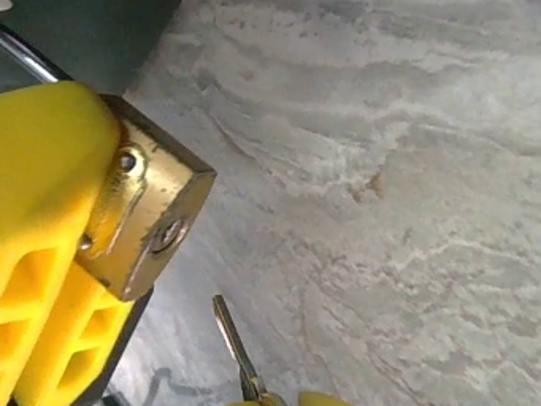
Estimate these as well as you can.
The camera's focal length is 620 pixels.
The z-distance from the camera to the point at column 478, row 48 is 88 millimeters.
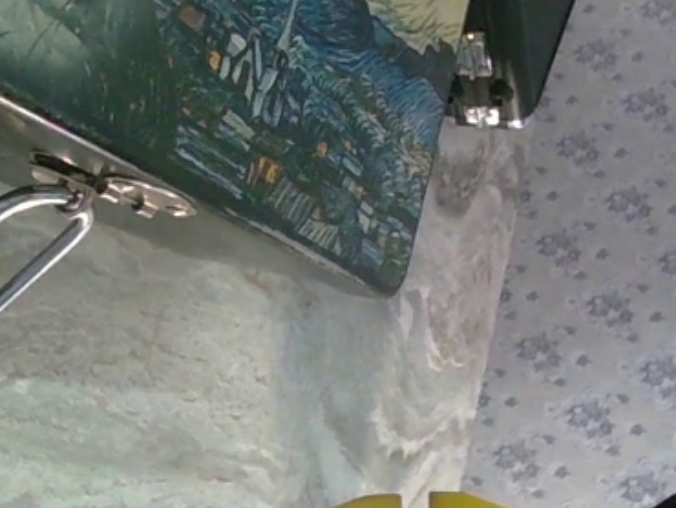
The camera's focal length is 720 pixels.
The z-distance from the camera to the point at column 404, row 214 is 253 millimeters.
